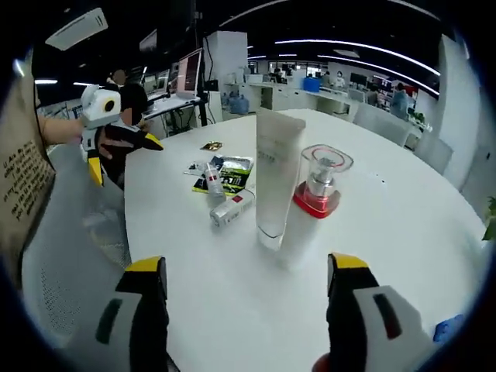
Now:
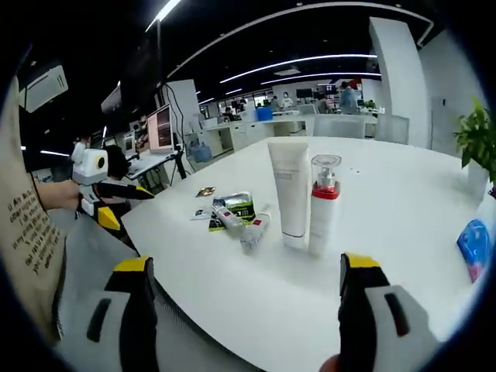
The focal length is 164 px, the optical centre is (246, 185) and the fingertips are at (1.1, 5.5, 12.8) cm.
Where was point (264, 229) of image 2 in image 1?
[242, 208]
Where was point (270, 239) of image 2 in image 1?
[245, 223]
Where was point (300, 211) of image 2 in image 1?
[277, 208]
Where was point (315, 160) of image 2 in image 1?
[309, 153]
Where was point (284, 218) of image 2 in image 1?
[259, 209]
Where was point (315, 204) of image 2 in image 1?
[294, 211]
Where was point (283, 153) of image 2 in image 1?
[270, 128]
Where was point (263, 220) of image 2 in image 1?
[245, 198]
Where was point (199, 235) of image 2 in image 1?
[182, 192]
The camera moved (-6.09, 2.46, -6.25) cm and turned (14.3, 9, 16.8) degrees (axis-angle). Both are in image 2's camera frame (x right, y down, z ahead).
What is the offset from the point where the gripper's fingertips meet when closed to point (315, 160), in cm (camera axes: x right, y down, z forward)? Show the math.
Match in image 1: (309, 153)
Lens distortion: too large to triangulate
Depth by eye ≈ 19.5 cm
Right of the camera ≈ 8.9 cm
Down from the camera ≈ -3.2 cm
From the fingertips = (right, down, depth) - fingertips = (8.9, -3.2, 19.5) - (1.1, 5.5, 12.8) = (7.8, -8.7, 6.7) cm
Would closing now pinch that exact spot? no
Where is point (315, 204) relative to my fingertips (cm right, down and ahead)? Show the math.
Match in image 1: (294, 211)
Lens distortion: small
With the camera's turn undone = (294, 211) rotated by (-14.3, -9, -16.8) degrees = (281, 241)
Parallax in y = 241 - 204 = 37 px
Pixels from centre = 241 - 185 = 56 px
Depth = (focal length · move down - pixels from centre · move ahead) / parallax = (164 · 2.46 - 56 · (-6.25)) / 37 = (403.44 - (-350)) / 37 = 753.44 / 37 = 20.4 cm
Right of the camera ≈ 9.3 cm
Down from the camera ≈ 2.5 cm
From the fingertips = (right, down, depth) - fingertips = (9.3, 2.5, 20.4) - (1.1, 5.5, 12.8) = (8.2, -3.0, 7.6) cm
Would closing now pinch that exact spot? no
